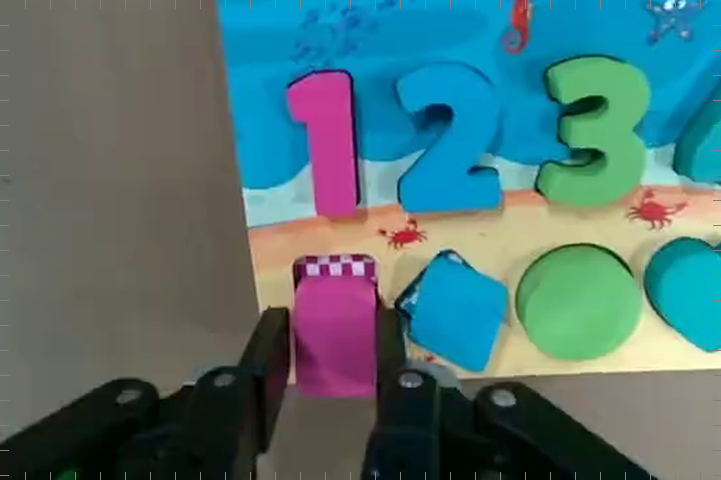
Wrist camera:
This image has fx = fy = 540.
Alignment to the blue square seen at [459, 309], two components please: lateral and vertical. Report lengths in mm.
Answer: 36 right; 8 up
